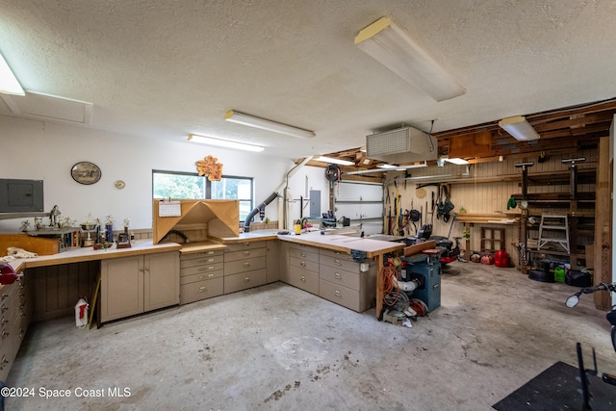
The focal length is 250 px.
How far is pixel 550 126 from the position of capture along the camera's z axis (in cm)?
371

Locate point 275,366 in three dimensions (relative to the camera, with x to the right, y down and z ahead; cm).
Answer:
(-31, 154, 242)

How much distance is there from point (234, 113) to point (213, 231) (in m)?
2.45

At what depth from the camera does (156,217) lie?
3.63 metres

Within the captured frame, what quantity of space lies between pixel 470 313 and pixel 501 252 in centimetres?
387

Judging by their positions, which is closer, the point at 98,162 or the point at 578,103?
the point at 578,103

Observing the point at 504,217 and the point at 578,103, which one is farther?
the point at 504,217

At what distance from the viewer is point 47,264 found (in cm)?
276

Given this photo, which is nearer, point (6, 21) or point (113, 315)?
point (6, 21)

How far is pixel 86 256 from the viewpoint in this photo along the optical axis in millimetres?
2971

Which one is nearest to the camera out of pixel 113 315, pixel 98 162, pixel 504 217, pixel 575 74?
pixel 575 74

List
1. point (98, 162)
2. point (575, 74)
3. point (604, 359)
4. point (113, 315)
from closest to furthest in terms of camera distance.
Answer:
point (575, 74), point (604, 359), point (113, 315), point (98, 162)

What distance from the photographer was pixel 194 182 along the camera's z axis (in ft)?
15.9

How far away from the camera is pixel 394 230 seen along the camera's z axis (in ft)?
29.6

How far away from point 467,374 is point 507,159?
6150mm

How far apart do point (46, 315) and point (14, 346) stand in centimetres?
117

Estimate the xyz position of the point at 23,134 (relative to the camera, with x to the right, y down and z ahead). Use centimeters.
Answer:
(-371, -93, 329)

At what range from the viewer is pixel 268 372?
2330 mm

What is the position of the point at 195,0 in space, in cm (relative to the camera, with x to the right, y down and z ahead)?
(-60, -110, 135)

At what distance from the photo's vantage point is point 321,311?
11.8ft

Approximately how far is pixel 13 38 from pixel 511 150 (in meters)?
7.62

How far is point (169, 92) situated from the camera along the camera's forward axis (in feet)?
8.34

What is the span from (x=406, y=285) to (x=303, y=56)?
3076 millimetres
